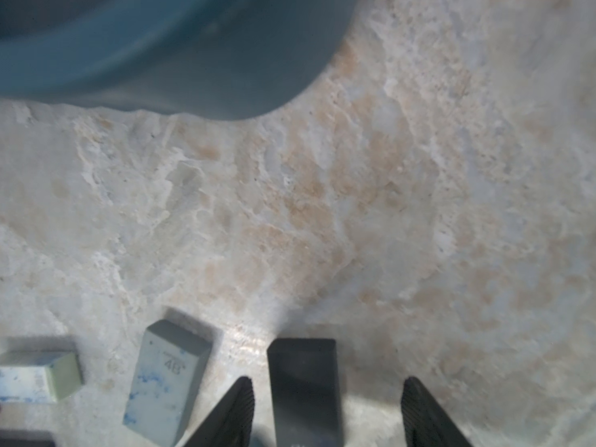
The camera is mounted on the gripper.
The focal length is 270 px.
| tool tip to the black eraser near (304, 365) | 13 millimeters |
